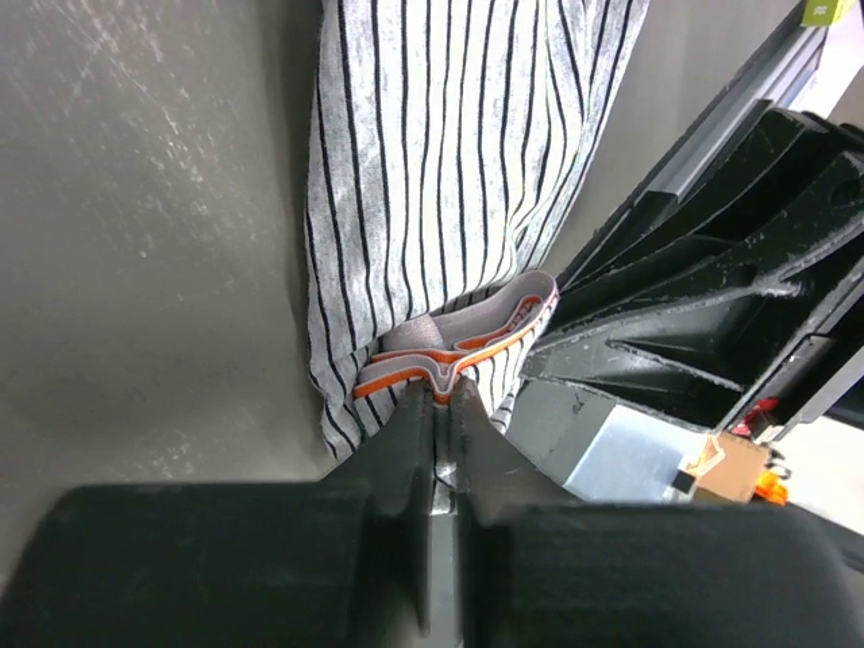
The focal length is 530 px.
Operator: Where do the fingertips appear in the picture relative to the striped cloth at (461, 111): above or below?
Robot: The fingertips appear below the striped cloth at (461, 111) in the picture.
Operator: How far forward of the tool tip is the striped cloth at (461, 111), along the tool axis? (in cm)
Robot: Around 4.0 cm to go.
